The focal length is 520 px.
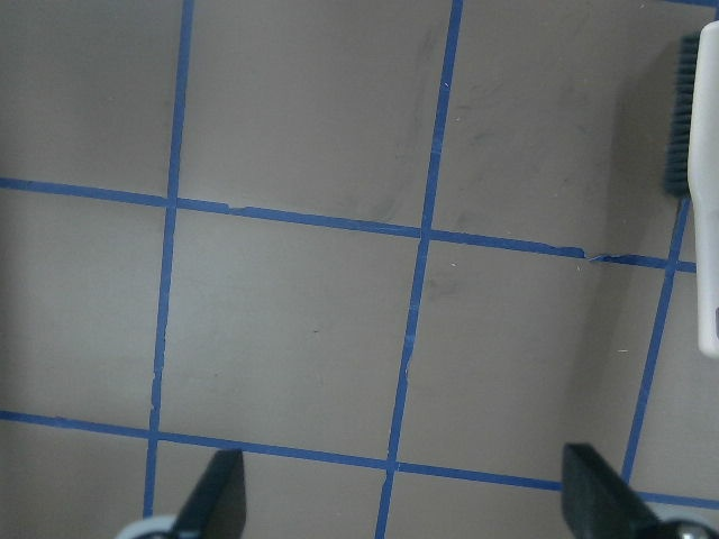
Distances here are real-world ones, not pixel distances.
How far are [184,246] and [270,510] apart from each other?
28.7 cm

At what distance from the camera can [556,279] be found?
501 millimetres

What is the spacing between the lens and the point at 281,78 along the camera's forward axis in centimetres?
48.1

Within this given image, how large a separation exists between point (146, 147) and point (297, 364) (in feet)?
0.83

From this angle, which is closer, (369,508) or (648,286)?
(648,286)

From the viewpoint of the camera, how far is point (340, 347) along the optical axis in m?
0.52

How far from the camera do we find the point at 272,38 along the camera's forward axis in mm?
476

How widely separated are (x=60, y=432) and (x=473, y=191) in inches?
19.12

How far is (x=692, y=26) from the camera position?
1.527 feet

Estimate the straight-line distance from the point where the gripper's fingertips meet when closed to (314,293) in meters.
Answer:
0.36

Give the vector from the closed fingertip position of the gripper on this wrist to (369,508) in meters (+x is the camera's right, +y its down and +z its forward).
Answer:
(-0.008, 0.191, 0.378)

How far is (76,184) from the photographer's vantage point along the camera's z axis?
1.636 ft

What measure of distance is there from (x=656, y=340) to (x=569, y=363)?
0.09 metres

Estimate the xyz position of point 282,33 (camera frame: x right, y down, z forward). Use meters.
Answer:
(-0.077, -0.213, 0.475)

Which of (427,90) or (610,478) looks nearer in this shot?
(610,478)

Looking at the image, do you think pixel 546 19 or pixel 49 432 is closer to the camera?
pixel 546 19

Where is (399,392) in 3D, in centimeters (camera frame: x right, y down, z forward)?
(3.3, 12.7, 52.0)

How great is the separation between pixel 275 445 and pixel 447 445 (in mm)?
175

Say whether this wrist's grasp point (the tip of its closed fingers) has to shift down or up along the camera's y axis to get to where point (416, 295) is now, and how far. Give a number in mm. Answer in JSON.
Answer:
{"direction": "up", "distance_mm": 31}

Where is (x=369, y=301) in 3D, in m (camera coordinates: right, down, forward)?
(0.003, 0.035, 0.508)

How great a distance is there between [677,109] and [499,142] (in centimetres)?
16.5

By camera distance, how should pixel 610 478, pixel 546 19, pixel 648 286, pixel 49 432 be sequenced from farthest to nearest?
pixel 49 432
pixel 648 286
pixel 546 19
pixel 610 478

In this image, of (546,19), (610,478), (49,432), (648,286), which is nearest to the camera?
(610,478)

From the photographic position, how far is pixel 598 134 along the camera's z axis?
48.1 centimetres

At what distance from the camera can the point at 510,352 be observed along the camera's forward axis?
0.51 meters

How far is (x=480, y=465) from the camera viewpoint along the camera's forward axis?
0.53 m

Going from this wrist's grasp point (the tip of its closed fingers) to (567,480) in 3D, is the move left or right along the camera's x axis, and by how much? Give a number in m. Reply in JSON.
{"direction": "right", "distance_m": 0.044}
